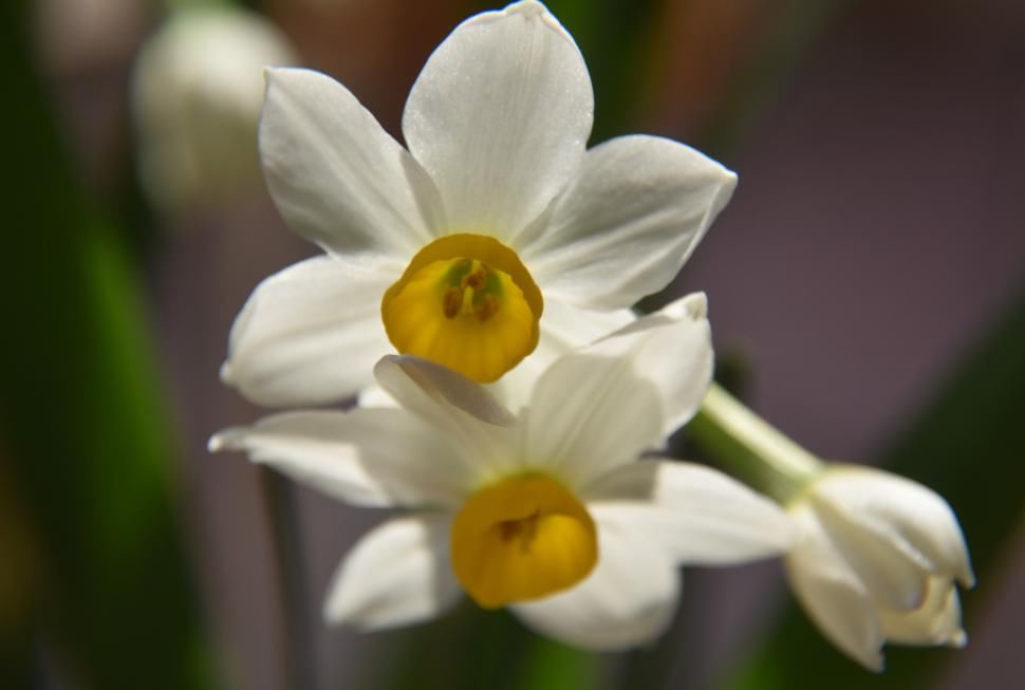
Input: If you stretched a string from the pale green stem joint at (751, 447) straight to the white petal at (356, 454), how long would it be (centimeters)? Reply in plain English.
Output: Straight-line distance, the pale green stem joint at (751, 447) to the white petal at (356, 454): 2.6 cm.
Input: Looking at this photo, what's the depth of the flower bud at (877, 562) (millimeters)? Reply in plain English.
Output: The flower bud at (877, 562) lies at roughly 113 mm from the camera.
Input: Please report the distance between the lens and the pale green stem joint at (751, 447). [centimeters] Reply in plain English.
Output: From the lens, the pale green stem joint at (751, 447) is about 11.9 cm away.
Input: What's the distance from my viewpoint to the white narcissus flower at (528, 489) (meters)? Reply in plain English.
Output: In this image, the depth of the white narcissus flower at (528, 489) is roughly 0.113 m.
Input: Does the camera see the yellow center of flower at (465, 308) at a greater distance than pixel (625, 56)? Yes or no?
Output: no
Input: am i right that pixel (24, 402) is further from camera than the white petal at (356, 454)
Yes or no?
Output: yes
